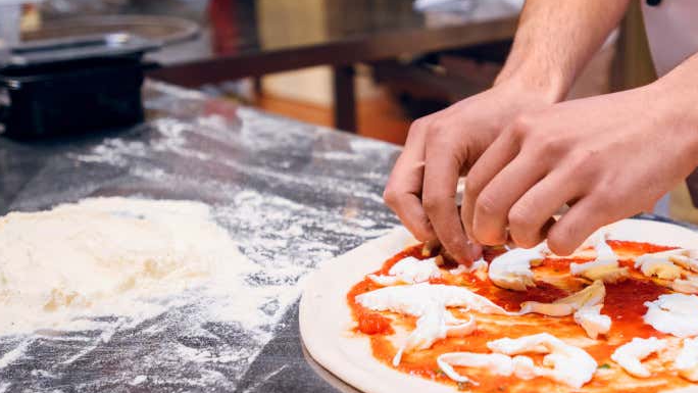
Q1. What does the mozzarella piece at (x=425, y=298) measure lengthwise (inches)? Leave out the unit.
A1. 3.6

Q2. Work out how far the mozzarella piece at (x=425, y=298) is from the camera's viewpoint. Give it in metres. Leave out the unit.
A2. 0.997

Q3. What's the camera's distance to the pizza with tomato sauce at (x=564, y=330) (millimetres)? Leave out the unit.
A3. 968

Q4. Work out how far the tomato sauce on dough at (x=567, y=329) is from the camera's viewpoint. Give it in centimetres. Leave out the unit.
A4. 96.9

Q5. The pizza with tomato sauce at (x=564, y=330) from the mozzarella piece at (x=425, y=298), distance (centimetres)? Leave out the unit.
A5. 9.2

